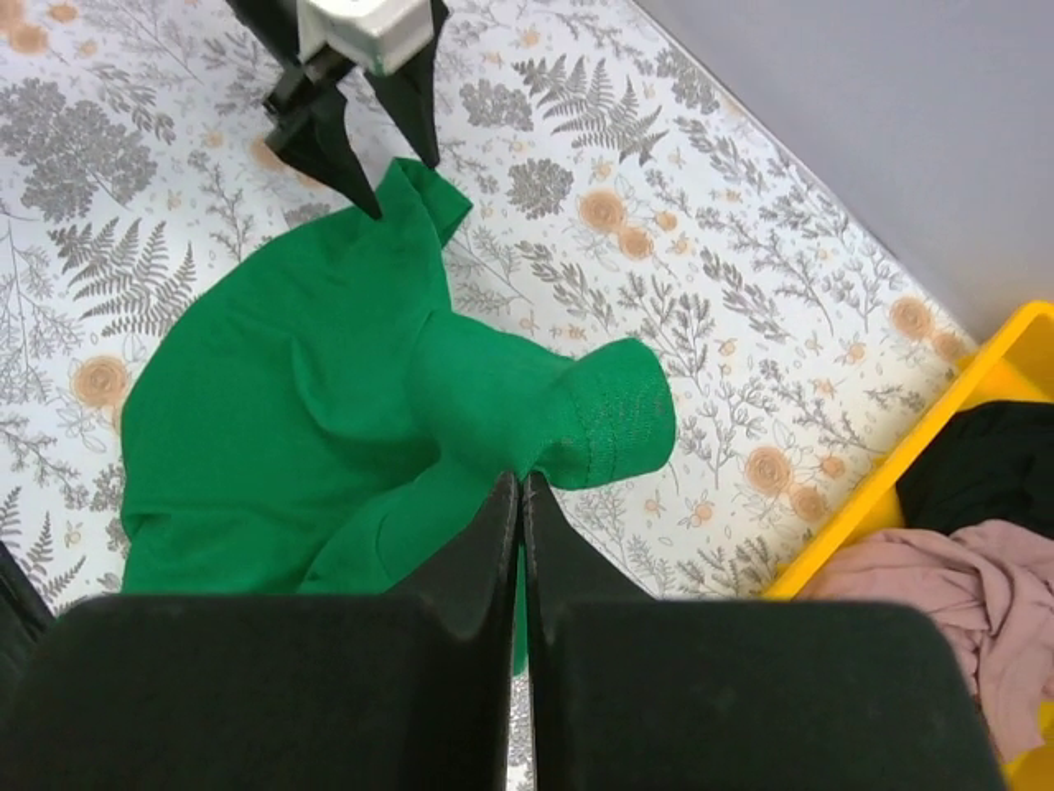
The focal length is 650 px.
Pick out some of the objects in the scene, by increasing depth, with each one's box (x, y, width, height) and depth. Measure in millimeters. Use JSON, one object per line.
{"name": "pink cloth", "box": [799, 521, 255, 240], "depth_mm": 437}
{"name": "black cloth", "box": [896, 400, 158, 139], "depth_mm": 492}
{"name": "yellow plastic bin", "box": [766, 302, 288, 489], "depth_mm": 554}

